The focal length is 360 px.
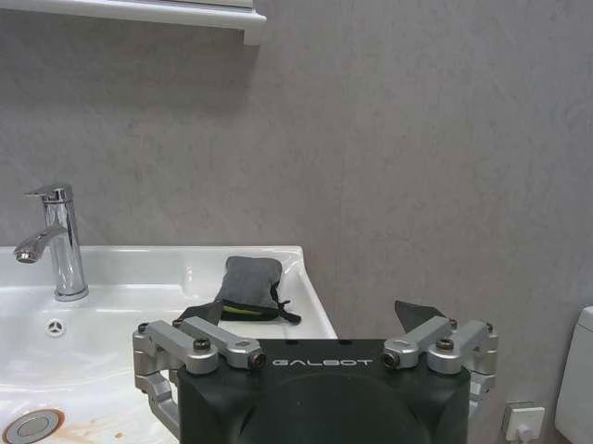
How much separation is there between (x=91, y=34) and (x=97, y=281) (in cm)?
42.0

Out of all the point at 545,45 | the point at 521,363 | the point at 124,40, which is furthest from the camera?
the point at 521,363

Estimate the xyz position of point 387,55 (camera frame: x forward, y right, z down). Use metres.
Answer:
(0.664, 0.176, -0.313)

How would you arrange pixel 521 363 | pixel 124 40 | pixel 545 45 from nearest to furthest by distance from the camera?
pixel 124 40 < pixel 545 45 < pixel 521 363

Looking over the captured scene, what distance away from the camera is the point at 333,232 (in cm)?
72.8

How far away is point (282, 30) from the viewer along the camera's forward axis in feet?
2.058

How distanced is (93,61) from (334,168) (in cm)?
45.7

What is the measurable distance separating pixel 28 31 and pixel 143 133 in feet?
0.742

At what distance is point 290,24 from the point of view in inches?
24.69

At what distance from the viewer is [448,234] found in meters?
0.765

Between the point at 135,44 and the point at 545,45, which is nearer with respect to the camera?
the point at 135,44

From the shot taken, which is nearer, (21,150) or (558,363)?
(21,150)

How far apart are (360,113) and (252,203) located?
0.268 metres

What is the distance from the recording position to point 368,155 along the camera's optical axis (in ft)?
2.304

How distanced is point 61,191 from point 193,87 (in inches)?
10.72

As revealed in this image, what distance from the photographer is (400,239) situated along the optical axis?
29.61 inches

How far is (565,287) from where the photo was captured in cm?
83.6

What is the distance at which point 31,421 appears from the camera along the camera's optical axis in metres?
0.503

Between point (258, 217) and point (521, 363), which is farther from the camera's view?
point (521, 363)

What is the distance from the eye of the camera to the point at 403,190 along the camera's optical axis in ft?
2.388

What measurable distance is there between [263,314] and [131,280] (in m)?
0.277

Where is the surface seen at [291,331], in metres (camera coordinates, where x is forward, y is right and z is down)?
(0.510, -0.001, 0.152)

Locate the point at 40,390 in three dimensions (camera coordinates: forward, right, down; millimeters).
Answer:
(541, -382, 253)
